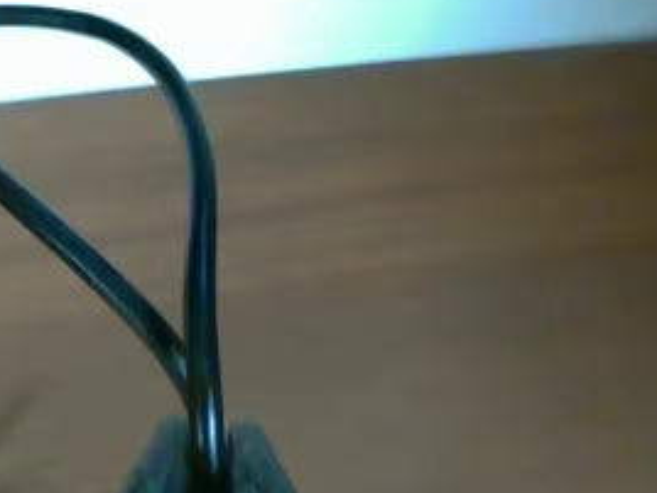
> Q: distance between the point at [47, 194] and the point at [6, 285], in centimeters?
5.7 centimeters
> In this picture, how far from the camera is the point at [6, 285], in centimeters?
40.3 centimeters
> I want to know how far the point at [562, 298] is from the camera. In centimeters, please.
46.4 centimeters
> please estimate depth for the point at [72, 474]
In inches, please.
14.7 inches
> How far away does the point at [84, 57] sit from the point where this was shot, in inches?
17.5 inches
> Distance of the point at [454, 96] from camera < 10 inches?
no
